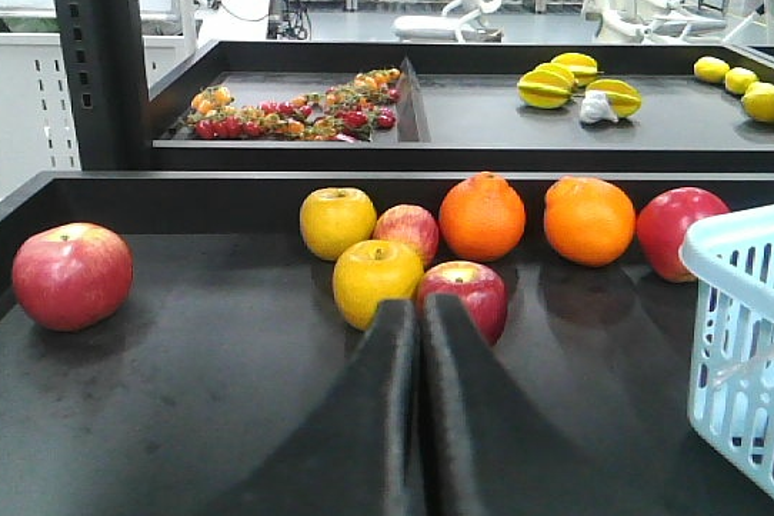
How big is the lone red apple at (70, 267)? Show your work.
Actual size ≈ 9.2 cm
Endpoints: (57, 226), (90, 325)
Apparent size = sqrt((90 - 57)^2 + (325 - 226)^2) = 104 px
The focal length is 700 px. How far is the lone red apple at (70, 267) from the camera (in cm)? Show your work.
Depth = focal length * actual size / apparent size = 700 * 9.2 / 104 = 61.9 cm
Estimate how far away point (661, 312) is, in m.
0.684
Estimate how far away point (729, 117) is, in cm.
131.7
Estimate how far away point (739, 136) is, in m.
1.210
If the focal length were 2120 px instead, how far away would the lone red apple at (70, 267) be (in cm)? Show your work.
Depth = focal length * actual size / apparent size = 2120 * 9.2 / 104 = 187.5 cm
